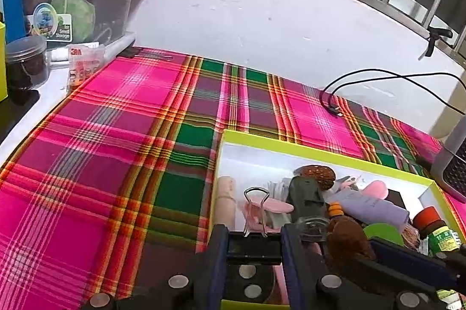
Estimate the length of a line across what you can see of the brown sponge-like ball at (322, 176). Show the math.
Physical size ≈ 3.1 cm
Edges: (307, 165), (333, 184)
Size in the image = sqrt((333 - 307)^2 + (184 - 165)^2) = 32 px
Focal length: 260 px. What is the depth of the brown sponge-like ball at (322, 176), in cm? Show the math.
Depth = focal length * physical size / size in the image = 260 * 3.1 / 32 = 25.2 cm
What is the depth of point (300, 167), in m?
0.25
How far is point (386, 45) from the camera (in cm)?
52.2
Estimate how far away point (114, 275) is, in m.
0.14
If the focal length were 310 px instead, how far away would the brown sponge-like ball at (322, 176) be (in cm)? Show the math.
Depth = focal length * physical size / size in the image = 310 * 3.1 / 32 = 30.0 cm
